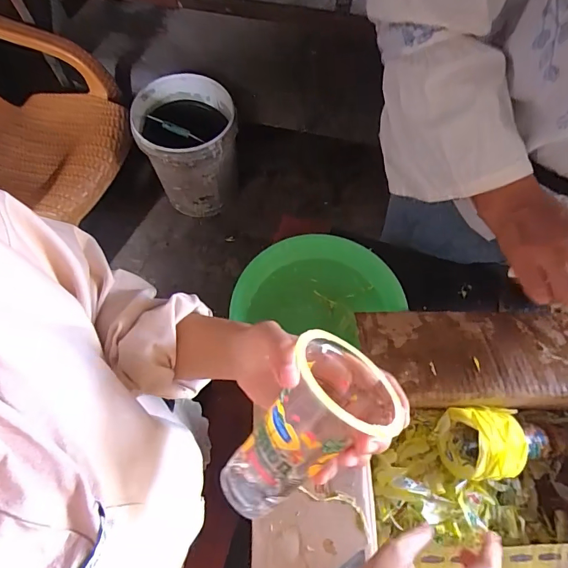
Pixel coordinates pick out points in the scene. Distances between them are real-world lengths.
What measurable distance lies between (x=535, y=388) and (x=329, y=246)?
0.306 metres

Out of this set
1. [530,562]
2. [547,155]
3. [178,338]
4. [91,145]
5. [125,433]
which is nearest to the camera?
[125,433]

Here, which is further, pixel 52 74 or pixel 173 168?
pixel 52 74

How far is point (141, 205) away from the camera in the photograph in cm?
142.6

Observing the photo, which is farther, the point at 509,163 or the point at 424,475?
the point at 424,475

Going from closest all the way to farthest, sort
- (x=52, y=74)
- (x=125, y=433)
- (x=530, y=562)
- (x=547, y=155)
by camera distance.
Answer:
(x=125, y=433) < (x=530, y=562) < (x=547, y=155) < (x=52, y=74)

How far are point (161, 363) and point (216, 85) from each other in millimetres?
1135

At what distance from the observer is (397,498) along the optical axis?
1.507ft

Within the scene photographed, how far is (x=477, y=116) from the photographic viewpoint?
39.8cm

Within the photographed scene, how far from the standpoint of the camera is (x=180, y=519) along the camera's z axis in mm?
328

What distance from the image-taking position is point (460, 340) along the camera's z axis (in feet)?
1.658

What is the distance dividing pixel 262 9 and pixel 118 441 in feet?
3.554

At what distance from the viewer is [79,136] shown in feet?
4.005

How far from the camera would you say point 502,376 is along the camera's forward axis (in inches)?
18.56

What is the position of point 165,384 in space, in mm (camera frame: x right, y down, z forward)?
(-95, 81, 332)

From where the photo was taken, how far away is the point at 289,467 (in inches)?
9.28

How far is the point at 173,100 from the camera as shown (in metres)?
1.319

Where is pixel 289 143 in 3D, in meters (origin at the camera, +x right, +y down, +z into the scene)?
(0.018, -0.473, 1.388)

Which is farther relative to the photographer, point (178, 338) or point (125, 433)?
point (178, 338)

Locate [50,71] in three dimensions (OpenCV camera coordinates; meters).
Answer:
(-0.753, -0.687, 1.328)

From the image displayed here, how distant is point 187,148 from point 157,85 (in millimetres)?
302

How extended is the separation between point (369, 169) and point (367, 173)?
0.013 m

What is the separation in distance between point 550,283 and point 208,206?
1190 mm
